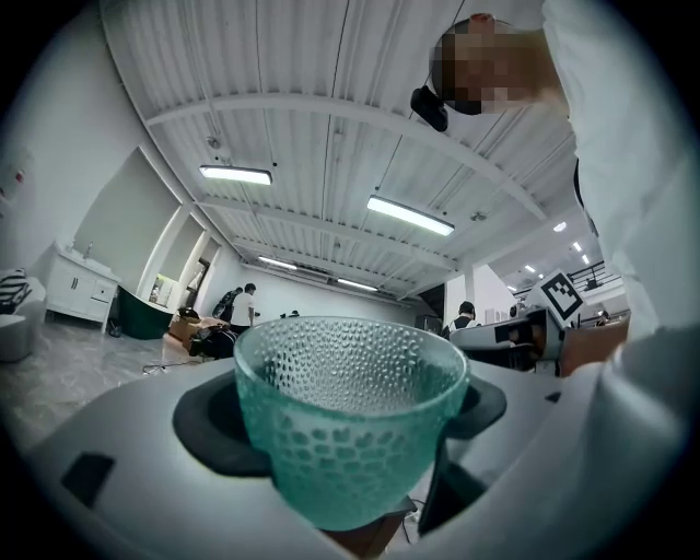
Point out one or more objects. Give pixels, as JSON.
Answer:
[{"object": "green glass cup", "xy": [347, 421]}]

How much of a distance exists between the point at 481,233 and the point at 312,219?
294.0cm

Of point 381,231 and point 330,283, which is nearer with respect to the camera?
point 381,231

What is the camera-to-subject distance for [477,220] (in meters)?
1.637

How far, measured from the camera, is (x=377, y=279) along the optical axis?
4.807 m

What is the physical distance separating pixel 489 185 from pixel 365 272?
3.583m

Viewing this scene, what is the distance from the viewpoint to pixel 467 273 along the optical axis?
2.743 metres

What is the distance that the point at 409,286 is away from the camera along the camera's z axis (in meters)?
4.797

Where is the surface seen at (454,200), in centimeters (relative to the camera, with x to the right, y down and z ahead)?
(139.8, -100.8, 187.4)

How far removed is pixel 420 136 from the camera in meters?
1.125

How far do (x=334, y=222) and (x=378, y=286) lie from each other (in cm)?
261.8

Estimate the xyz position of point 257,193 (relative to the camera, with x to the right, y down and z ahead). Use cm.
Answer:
(-159.0, -143.7, 245.9)

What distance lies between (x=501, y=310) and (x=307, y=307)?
5700 mm

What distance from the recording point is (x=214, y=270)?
3865mm

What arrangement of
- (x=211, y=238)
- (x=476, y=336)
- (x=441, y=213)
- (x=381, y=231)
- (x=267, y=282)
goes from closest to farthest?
(x=476, y=336) < (x=441, y=213) < (x=381, y=231) < (x=211, y=238) < (x=267, y=282)

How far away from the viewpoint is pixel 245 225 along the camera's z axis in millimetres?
3558

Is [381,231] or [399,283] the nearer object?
[381,231]

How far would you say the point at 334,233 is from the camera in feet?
9.442
